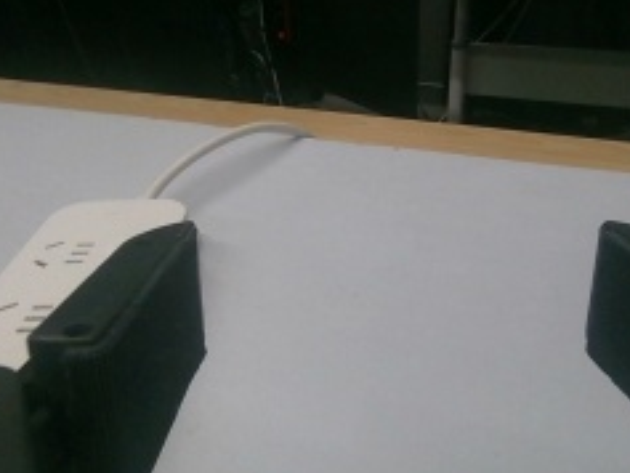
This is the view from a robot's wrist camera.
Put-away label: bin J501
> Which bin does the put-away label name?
Bin J501
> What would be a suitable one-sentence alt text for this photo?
A white power strip with a cable lies on a pale tabletop with a wooden edge, seen between two dark gripper jaws.
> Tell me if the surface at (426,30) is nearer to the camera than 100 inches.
Yes.
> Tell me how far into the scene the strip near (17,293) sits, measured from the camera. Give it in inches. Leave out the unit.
9.1
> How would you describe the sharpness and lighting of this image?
Slightly soft and grainy, with a dim background
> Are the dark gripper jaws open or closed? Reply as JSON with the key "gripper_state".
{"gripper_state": "open"}
